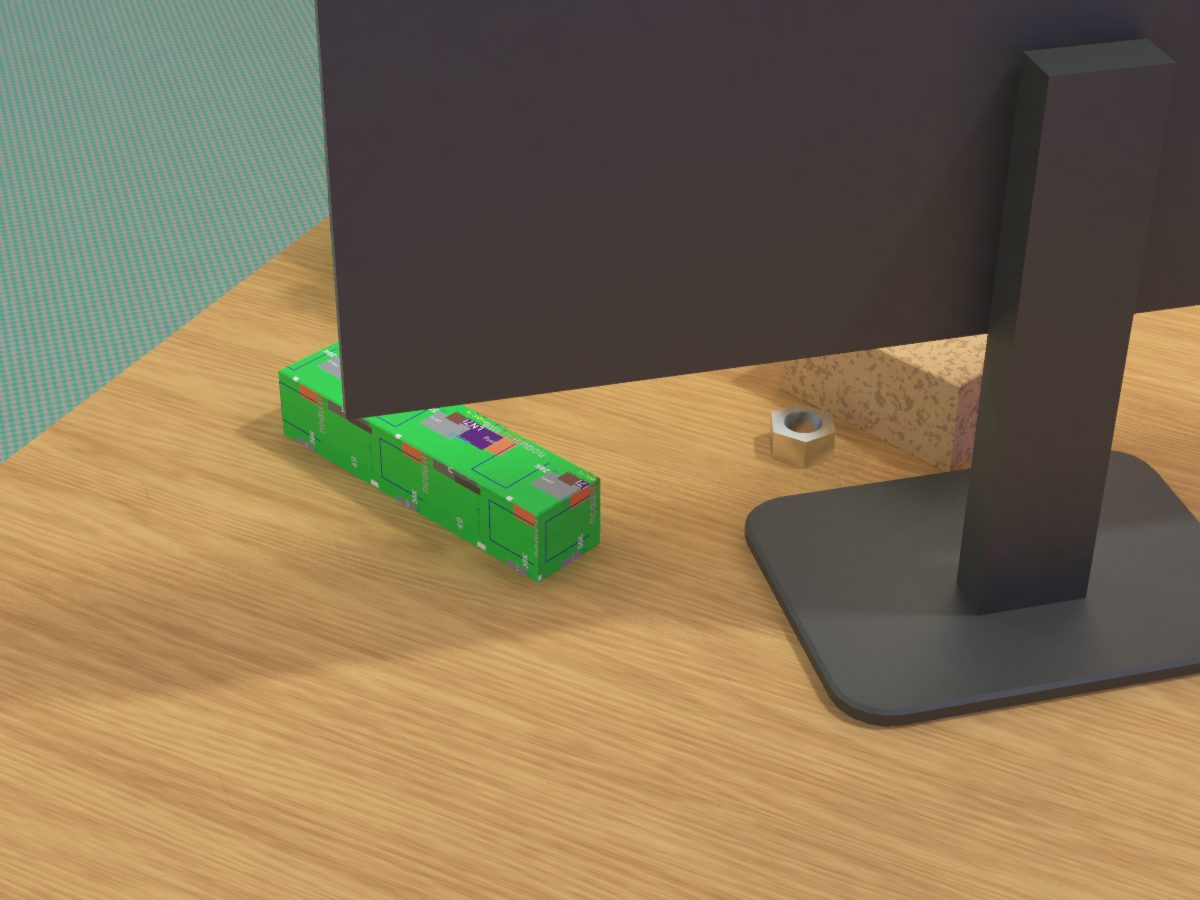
Query: Before I do anything, I need to know how wide the nut @ (802, 435) is.
Result: 33 millimeters.
Query: Could you tell me how far apart the box @ (451, 470) and the nut @ (802, 435) really are?
Result: 189 millimeters.
Query: What's the camera's distance to the nut @ (802, 435)?
Result: 1106 millimeters.
Query: what is distance of the box @ (451, 470) to the camera
Result: 1040 millimeters.
